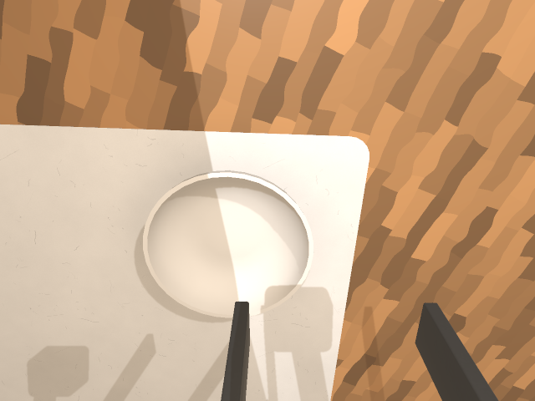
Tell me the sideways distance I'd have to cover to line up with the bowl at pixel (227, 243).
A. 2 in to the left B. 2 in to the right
A.
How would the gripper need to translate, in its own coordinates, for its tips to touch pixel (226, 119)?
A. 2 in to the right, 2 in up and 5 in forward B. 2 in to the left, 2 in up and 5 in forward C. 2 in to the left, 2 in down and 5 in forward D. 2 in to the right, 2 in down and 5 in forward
B.
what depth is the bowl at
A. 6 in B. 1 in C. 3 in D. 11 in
D.
